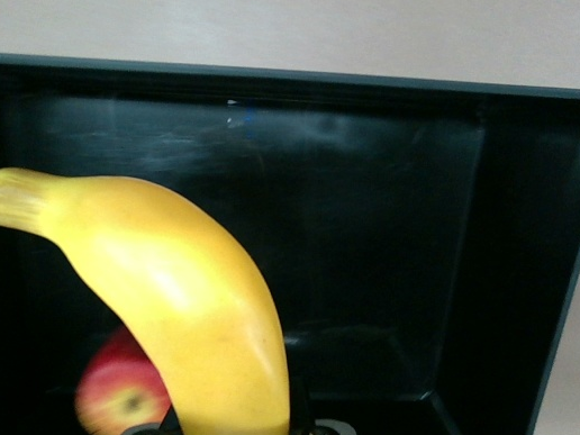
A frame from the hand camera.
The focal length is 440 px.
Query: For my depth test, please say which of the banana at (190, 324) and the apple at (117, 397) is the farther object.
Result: The apple
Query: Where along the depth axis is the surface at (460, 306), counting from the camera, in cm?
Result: 30.6 cm
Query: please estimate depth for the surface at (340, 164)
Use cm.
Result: 28.5 cm
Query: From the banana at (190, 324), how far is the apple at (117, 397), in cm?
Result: 17.3 cm
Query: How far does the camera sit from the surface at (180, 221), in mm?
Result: 119 mm
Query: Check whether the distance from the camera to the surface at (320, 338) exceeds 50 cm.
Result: Nope
